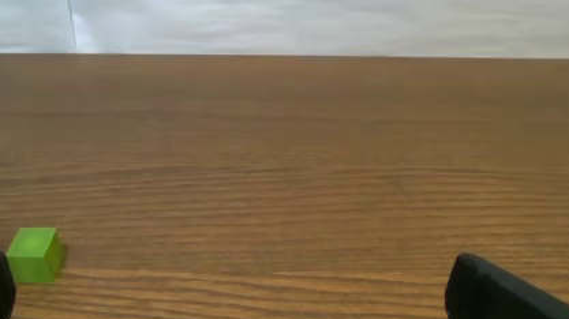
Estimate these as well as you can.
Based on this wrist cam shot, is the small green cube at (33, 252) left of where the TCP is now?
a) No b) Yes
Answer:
b
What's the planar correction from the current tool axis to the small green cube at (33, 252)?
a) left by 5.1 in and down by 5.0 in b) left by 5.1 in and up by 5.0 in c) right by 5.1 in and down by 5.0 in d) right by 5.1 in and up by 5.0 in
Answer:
a
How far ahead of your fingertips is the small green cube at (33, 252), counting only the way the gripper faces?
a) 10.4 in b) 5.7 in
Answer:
b
